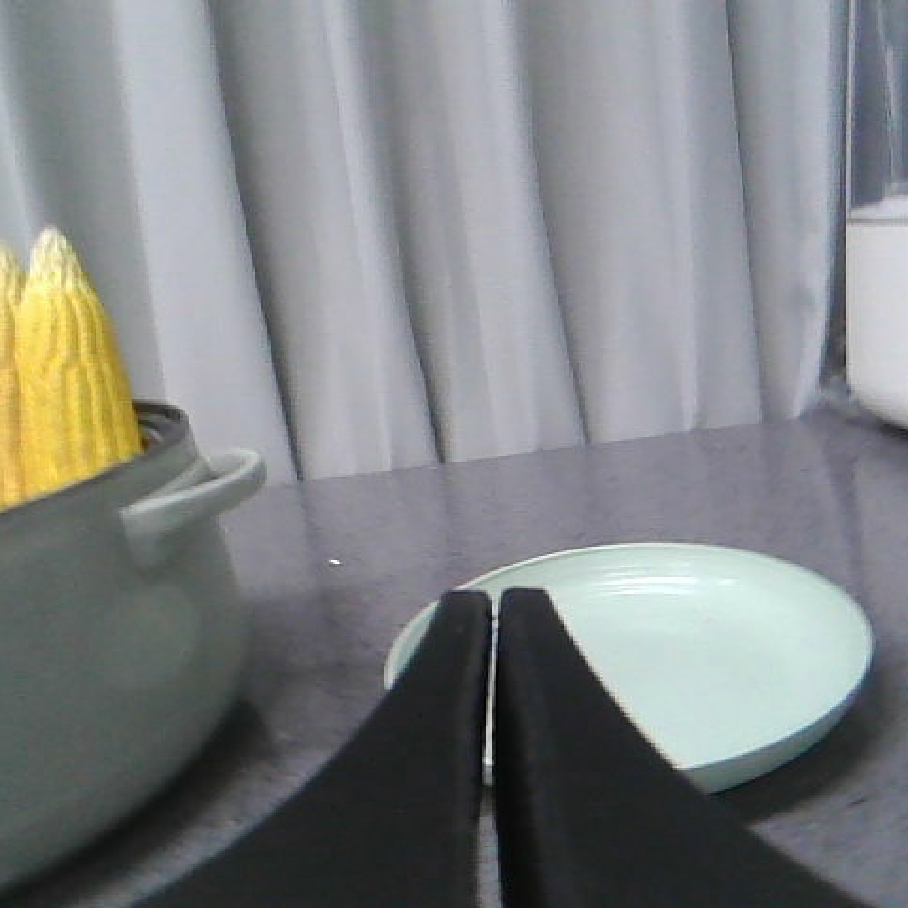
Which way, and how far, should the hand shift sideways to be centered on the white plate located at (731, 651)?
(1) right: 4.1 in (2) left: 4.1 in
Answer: (1)
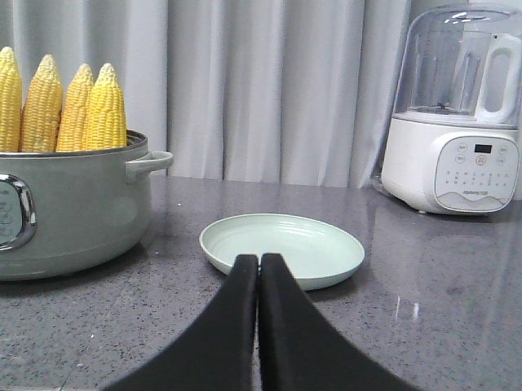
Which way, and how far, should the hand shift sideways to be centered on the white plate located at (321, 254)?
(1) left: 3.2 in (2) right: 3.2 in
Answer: (2)
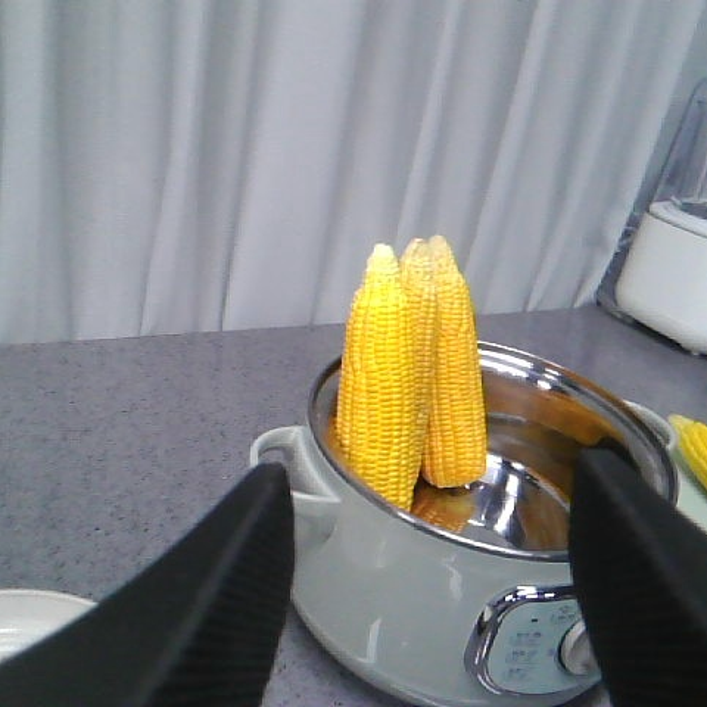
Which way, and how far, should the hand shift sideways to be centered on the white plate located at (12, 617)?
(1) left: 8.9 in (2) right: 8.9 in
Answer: (1)
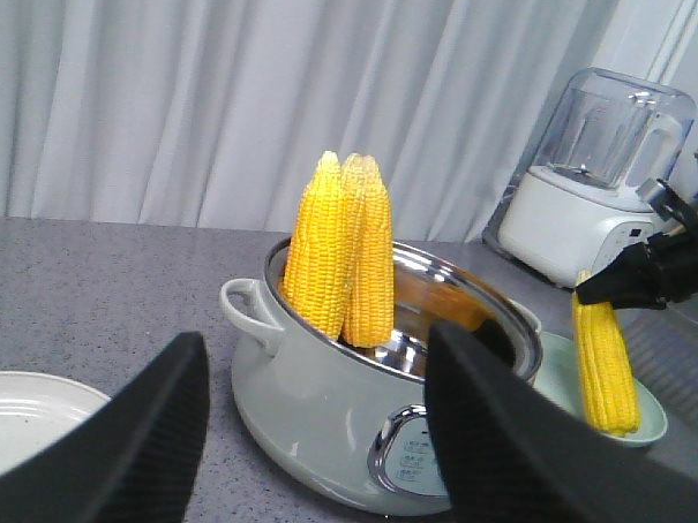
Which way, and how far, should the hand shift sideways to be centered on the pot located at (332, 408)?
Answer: Right: 0.7 in.
